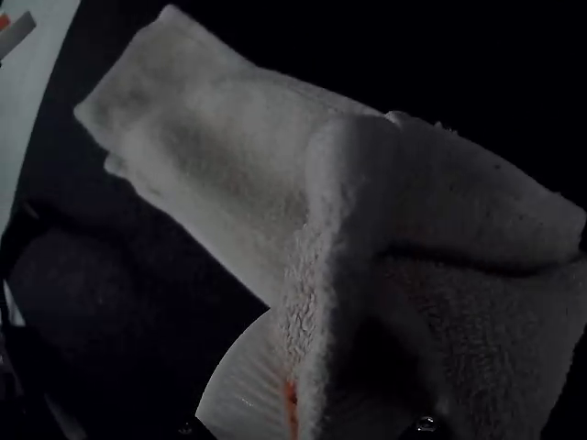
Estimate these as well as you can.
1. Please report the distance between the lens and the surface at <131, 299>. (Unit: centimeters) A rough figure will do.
The z-distance from the camera to the surface at <131, 299> is 33 cm.
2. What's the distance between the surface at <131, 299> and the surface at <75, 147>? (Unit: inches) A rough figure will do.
The distance separating the surface at <131, 299> and the surface at <75, 147> is roughly 7 in.
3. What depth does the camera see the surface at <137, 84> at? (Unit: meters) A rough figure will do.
From the viewpoint of this photo, the surface at <137, 84> is 0.30 m away.
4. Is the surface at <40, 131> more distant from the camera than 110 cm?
No.
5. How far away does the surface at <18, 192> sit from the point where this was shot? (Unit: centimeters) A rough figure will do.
The z-distance from the camera to the surface at <18, 192> is 52 cm.
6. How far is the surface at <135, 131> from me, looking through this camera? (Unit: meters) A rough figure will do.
The distance between the lens and the surface at <135, 131> is 0.30 m.
